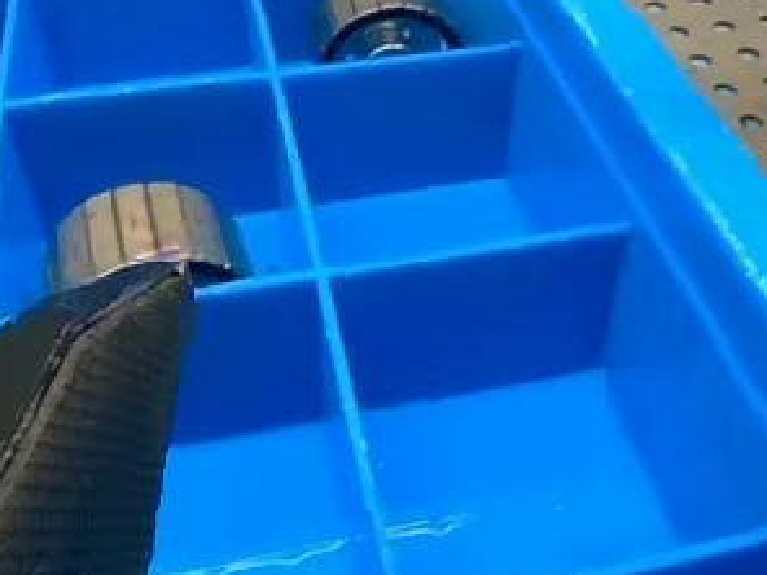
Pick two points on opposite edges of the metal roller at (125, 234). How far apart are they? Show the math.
True size ≈ 2.9 cm
Opposite edges: (59, 237), (232, 231)
Apparent size = √((232 - 59)² + (237 - 231)²) = 173 px
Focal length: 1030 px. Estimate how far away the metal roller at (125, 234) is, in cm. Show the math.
Distance from the camera = focal length · true size / apparent size = 1030 · 2.9 / 173 = 17.3 cm
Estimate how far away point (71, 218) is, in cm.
17.3
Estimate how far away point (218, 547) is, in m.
0.160
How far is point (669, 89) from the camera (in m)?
0.169
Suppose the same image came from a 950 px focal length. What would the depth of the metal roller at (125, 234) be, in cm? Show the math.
Distance from the camera = focal length · true size / apparent size = 950 · 2.9 / 173 = 15.9 cm
